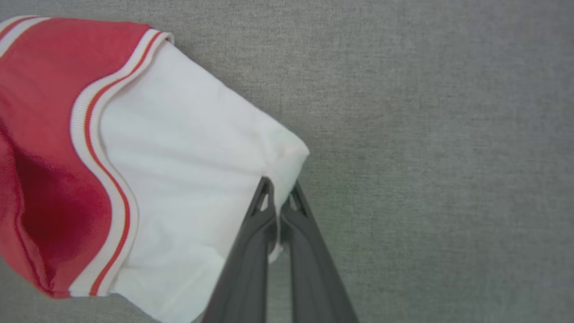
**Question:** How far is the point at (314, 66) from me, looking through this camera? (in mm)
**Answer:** 143mm

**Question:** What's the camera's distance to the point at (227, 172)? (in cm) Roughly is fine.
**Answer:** 13cm

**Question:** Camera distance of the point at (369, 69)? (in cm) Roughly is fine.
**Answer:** 14cm

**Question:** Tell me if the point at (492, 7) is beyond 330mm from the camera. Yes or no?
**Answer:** no

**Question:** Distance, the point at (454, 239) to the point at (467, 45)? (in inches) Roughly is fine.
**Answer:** 4in

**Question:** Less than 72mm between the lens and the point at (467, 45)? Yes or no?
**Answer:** no

